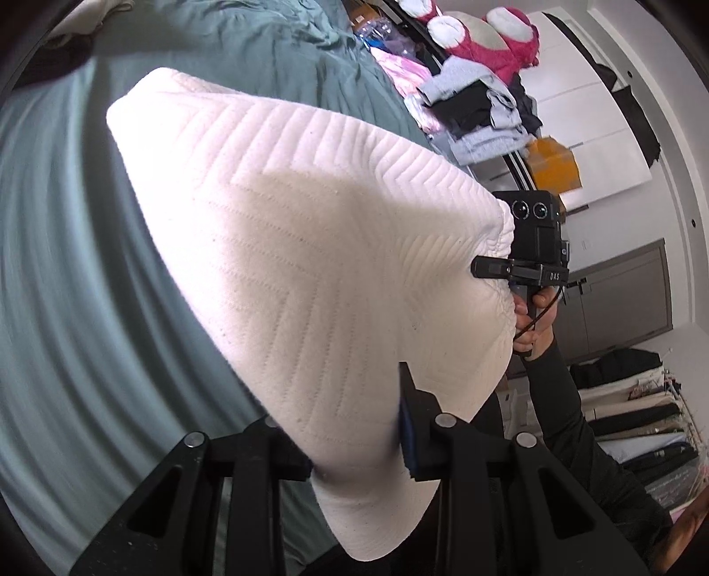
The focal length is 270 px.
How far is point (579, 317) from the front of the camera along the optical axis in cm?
178.2

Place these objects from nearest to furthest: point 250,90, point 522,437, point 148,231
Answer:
point 522,437 < point 148,231 < point 250,90

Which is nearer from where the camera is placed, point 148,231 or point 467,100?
point 148,231

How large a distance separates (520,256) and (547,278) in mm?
74

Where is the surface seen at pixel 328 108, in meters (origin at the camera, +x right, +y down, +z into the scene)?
(-0.046, -0.298, 0.352)

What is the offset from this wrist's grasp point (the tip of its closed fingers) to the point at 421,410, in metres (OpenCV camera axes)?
(0.022, 0.004, -0.045)

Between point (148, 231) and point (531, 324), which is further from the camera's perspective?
point (531, 324)

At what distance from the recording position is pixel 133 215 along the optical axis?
0.401 ft

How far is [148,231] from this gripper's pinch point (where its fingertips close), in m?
0.155

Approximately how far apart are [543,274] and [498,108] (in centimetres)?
75.0

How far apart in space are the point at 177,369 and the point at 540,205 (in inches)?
13.83

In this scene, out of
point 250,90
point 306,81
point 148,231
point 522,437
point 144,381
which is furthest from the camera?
point 306,81

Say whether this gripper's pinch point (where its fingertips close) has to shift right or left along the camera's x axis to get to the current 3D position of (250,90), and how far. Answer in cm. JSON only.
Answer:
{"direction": "left", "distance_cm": 12.8}

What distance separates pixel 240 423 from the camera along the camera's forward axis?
0.145 m

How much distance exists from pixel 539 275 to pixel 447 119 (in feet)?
2.664

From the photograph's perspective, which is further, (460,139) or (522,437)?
(460,139)

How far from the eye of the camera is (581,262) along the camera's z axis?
1.678 metres

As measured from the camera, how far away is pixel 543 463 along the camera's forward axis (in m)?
0.050

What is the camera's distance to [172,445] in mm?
106

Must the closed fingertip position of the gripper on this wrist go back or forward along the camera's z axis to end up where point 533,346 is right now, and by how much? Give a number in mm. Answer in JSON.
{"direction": "forward", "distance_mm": 180}

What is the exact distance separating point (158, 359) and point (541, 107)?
2.235 metres

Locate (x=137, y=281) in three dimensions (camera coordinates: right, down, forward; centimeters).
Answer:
(-12.9, -0.9, 11.9)

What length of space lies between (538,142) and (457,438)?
106.0 cm

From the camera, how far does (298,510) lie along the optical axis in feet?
0.489

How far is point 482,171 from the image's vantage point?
1.588 m

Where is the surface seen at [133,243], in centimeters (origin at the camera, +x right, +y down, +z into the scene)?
(-13.7, -3.3, 12.1)

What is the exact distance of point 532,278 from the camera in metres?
0.197
